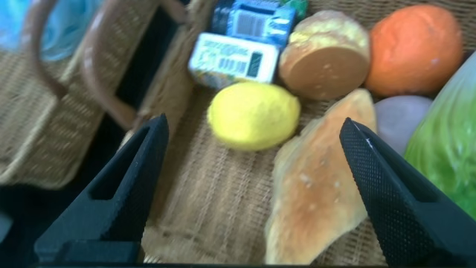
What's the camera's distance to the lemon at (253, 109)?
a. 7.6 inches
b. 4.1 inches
a
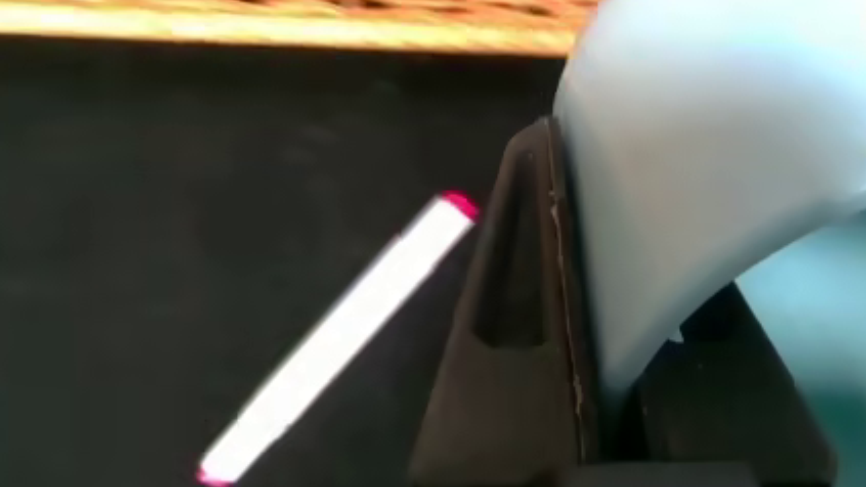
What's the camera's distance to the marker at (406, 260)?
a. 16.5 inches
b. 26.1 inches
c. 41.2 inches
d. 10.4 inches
d
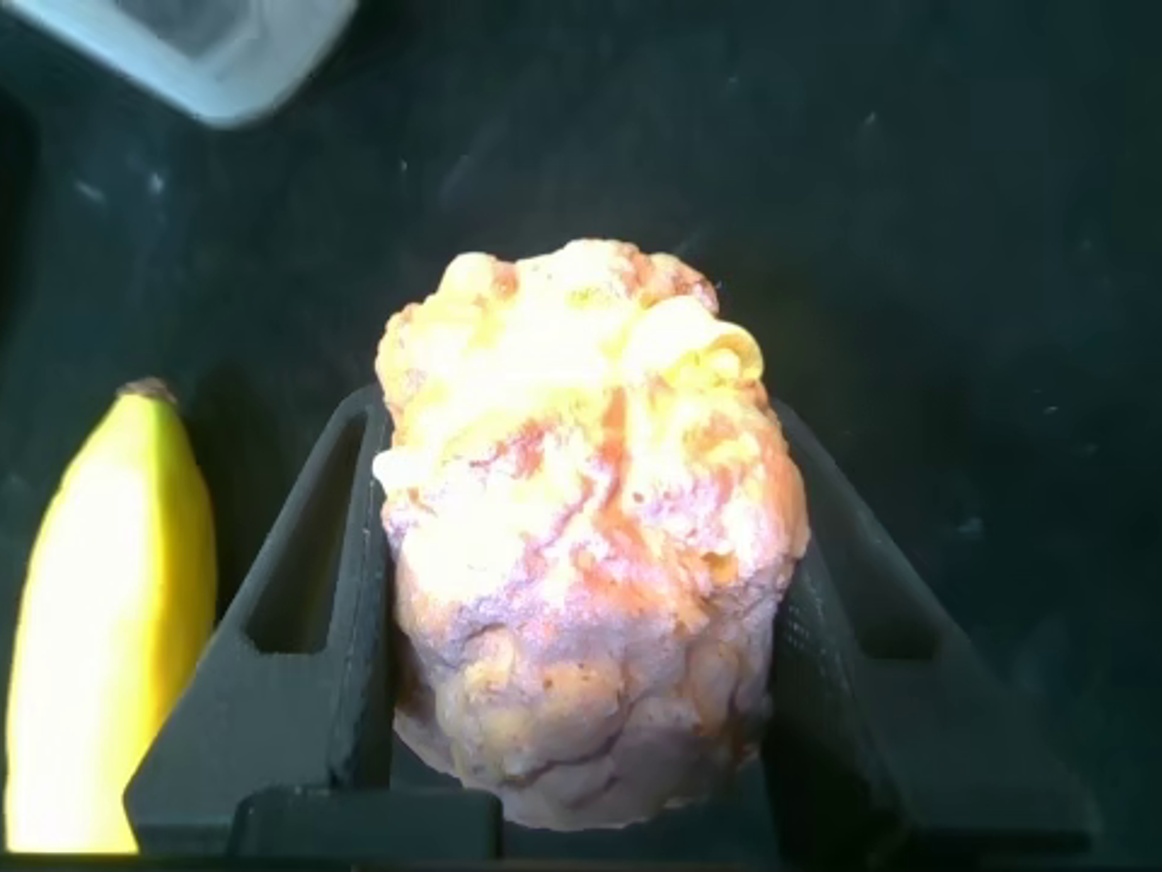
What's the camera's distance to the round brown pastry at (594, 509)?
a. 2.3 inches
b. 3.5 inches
b
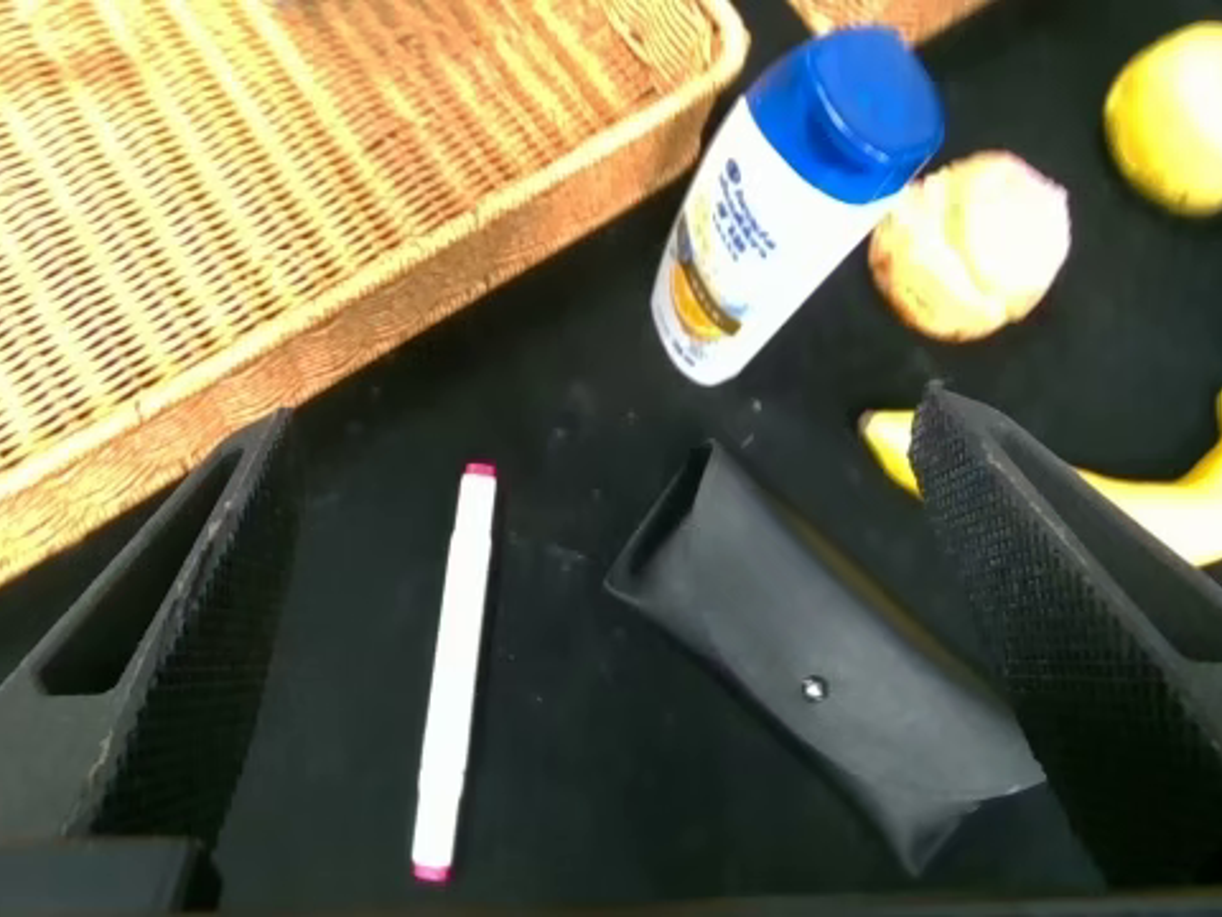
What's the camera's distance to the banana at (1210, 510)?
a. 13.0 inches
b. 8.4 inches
a
